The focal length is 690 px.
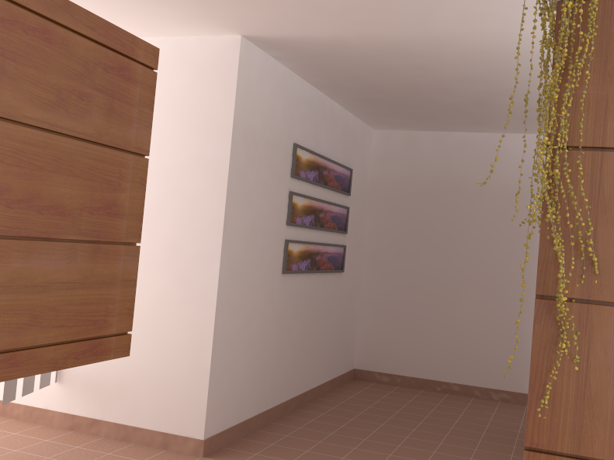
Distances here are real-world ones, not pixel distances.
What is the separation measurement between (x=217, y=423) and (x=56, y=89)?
2.59 metres

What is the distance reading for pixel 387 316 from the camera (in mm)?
6760

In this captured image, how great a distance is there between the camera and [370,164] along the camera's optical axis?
687cm

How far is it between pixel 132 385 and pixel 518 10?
305cm

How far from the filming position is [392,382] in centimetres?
670

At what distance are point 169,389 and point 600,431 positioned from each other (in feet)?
9.57

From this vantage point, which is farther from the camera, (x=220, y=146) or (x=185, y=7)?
(x=220, y=146)

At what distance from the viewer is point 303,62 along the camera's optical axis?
4.59m

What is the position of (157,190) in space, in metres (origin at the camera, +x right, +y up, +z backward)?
(-0.92, 0.24, -4.26)

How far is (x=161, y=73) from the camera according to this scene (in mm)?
4295

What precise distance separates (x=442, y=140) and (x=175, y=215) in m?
3.33

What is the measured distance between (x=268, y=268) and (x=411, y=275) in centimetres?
234

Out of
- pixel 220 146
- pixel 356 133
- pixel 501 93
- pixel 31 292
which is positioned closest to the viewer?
pixel 31 292

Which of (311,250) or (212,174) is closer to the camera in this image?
(212,174)

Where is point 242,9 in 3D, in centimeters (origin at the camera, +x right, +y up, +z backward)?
(-34, 117, -365)

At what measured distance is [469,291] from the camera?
21.3ft

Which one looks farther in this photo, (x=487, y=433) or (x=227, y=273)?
(x=487, y=433)

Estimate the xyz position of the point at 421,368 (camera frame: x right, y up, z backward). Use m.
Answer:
(1.10, -1.33, -6.62)

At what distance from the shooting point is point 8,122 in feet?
6.75

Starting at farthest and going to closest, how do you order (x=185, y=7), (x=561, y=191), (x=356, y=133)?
(x=356, y=133) → (x=185, y=7) → (x=561, y=191)

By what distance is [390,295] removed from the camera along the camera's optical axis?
6759 millimetres

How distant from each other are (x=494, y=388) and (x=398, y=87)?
9.99 ft

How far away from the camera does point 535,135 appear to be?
6.34m
